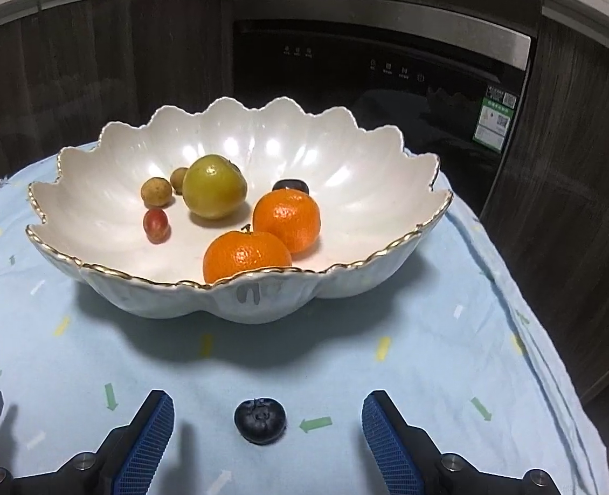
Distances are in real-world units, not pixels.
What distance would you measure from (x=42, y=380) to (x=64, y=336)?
32 mm

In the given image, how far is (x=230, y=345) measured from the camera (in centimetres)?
16.5

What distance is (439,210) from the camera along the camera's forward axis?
17.1cm

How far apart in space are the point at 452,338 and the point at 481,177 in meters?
0.328

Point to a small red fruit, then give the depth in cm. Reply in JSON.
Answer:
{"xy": [156, 224], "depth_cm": 21.6}

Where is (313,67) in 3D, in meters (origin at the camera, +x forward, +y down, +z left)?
(0.540, -0.328, -0.025)

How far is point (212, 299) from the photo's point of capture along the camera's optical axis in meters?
0.120

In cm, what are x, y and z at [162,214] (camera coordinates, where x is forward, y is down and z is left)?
(22.1, -2.6, 10.0)

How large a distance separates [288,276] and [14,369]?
0.170m

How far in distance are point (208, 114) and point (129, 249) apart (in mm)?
181

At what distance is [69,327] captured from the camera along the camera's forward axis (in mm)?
157

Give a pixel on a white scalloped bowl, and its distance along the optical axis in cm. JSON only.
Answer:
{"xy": [112, 278], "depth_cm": 10.5}

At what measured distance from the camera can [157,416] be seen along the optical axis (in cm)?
8.8

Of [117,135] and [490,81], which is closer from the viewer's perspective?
[117,135]

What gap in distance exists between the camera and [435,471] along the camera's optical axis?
2.57 inches

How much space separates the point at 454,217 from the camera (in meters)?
0.289

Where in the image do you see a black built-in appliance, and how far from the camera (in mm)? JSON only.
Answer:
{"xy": [382, 73], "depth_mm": 460}

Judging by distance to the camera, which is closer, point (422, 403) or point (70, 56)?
point (422, 403)

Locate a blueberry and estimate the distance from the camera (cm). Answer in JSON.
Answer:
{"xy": [261, 419], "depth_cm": 12.3}

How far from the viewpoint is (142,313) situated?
5.38 inches

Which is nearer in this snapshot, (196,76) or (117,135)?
(117,135)

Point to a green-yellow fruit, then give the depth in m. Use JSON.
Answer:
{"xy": [215, 193], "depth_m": 0.222}
